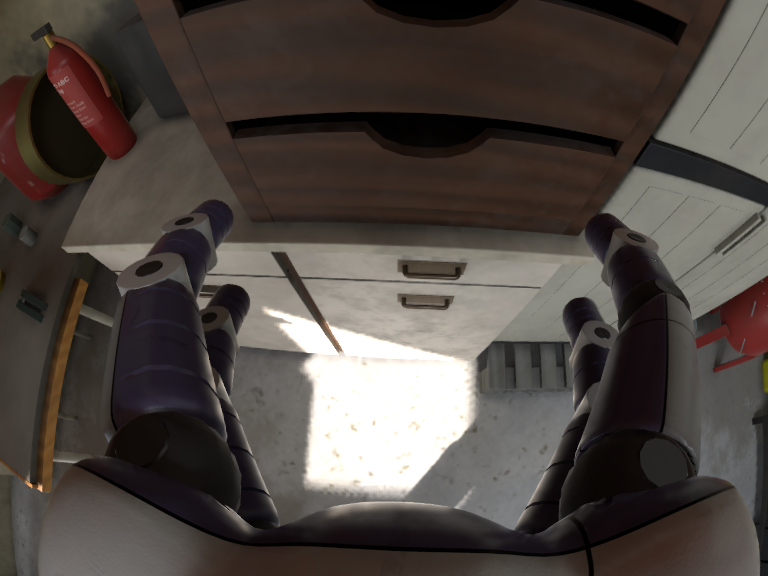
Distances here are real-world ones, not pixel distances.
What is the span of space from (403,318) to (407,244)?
1.241 ft

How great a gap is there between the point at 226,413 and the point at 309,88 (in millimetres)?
285

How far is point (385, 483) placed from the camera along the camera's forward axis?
3.654ft

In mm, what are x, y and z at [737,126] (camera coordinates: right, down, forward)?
(448, -205, 240)

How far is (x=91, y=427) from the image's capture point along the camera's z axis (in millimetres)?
1177

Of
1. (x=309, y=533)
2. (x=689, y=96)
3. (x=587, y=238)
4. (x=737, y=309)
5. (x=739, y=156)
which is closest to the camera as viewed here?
(x=309, y=533)

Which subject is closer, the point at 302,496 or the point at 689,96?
the point at 689,96

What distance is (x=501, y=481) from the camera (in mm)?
1093

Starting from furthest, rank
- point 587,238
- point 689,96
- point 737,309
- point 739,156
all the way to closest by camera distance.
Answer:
1. point 737,309
2. point 739,156
3. point 689,96
4. point 587,238

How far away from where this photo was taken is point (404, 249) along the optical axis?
492mm

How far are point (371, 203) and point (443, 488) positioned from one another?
3.545 feet

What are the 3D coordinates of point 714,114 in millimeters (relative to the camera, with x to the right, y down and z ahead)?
(395, -207, 242)

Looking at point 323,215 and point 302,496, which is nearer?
point 323,215

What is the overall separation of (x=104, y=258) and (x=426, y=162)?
0.743 m

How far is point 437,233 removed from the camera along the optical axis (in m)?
0.493

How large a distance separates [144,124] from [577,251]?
99.1cm

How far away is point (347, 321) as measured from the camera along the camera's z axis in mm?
890

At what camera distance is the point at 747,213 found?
1.216ft

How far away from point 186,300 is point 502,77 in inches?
11.79

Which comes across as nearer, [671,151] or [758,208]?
[671,151]

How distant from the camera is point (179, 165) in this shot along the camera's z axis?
0.586 metres

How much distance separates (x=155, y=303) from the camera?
87 millimetres

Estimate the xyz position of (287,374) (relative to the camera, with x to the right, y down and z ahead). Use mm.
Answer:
(-375, 336, 1290)
